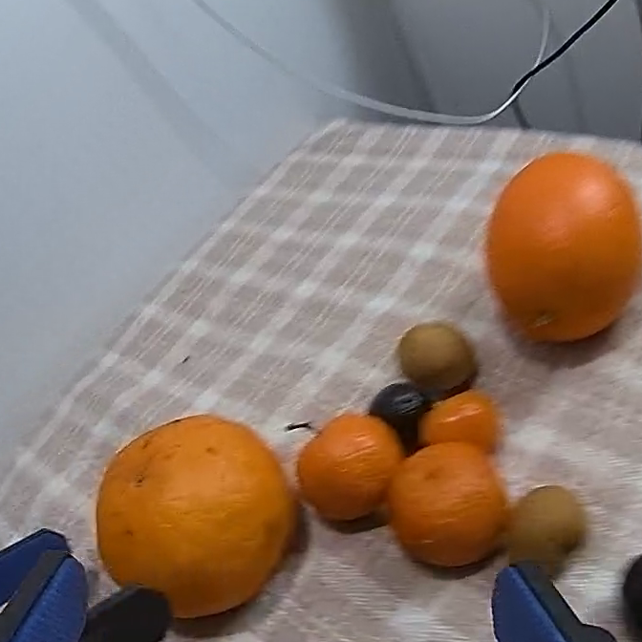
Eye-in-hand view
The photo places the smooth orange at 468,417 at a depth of 195 mm.
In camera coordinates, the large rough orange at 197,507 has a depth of 188 mm.
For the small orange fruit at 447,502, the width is 37 mm.
